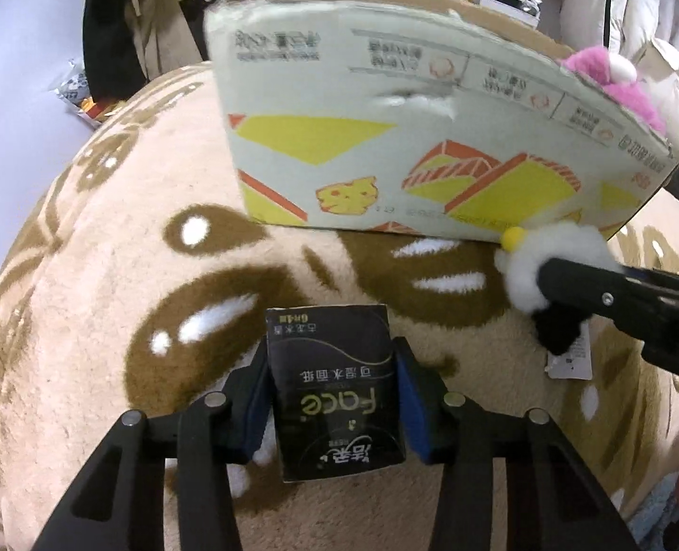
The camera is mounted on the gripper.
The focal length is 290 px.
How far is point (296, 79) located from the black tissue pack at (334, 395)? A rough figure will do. Around 0.11 m, point to point.
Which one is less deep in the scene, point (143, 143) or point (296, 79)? It's point (296, 79).
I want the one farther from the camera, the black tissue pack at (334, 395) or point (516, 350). I think point (516, 350).
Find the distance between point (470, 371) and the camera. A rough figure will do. Close to 0.13 m.
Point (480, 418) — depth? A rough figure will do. Maybe 0.07 m.
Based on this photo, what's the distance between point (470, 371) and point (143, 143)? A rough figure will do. My estimate is 0.30 m.
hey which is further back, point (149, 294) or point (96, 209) Point (96, 209) is farther.
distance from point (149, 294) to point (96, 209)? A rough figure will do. Just about 0.11 m.
